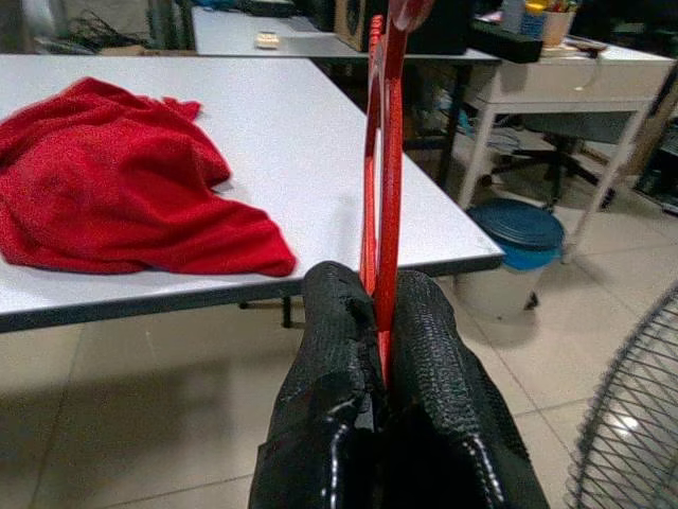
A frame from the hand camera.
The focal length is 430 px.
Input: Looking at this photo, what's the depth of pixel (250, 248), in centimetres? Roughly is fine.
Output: Roughly 30cm.
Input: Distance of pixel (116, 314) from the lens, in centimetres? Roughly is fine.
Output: Roughly 27cm.
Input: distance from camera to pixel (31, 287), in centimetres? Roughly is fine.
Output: Roughly 26cm.
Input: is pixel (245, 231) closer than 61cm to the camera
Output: Yes.
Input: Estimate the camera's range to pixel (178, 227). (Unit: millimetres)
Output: Roughly 277mm.
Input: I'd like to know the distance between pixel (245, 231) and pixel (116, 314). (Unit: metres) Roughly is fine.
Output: Roughly 0.10m.
